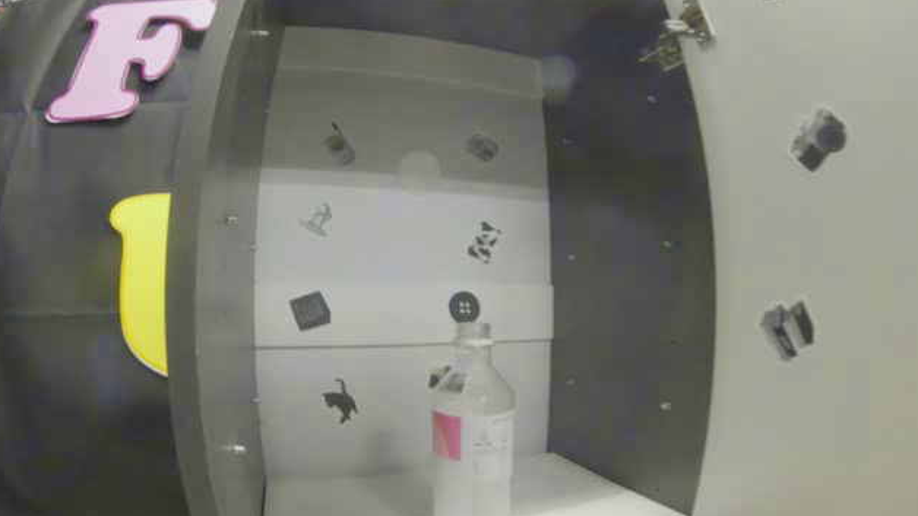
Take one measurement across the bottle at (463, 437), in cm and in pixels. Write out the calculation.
True size ≈ 1.8 cm
Endpoints: (433, 437), (515, 437)
Size in pixels = 515 - 433 = 82 px
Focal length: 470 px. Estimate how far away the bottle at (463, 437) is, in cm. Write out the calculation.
Distance from the camera = focal length · true size / size in pixels = 470 · 1.8 / 82 = 10.3 cm
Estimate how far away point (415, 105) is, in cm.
16.2
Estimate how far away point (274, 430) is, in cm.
14.7
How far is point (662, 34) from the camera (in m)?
0.104
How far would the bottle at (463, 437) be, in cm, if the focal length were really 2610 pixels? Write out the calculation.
Distance from the camera = focal length · true size / size in pixels = 2610 · 1.8 / 82 = 57.3 cm
